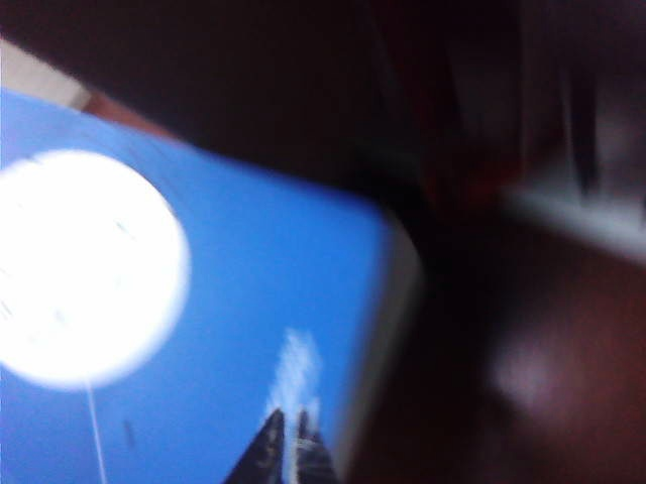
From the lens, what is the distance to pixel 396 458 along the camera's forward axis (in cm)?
19.6

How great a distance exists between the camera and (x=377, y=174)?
229 mm

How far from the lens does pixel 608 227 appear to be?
0.167 m

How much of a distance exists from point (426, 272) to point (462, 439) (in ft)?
0.227

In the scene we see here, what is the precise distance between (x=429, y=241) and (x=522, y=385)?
0.070 meters

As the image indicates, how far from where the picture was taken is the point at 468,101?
0.501 feet

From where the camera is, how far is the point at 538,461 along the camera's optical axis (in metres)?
0.169

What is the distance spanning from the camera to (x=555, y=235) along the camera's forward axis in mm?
181

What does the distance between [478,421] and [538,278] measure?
0.201ft

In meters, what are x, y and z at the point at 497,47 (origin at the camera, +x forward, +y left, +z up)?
(0.117, -0.043, 0.049)

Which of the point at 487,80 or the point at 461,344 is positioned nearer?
the point at 487,80

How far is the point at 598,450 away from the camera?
16.0cm

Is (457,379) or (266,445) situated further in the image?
(457,379)

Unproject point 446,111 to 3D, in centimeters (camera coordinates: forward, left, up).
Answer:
(16.9, -4.3, 4.7)

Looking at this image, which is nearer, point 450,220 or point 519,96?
point 519,96

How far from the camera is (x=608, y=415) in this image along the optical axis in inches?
6.34

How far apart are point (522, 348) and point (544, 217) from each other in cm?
5.3
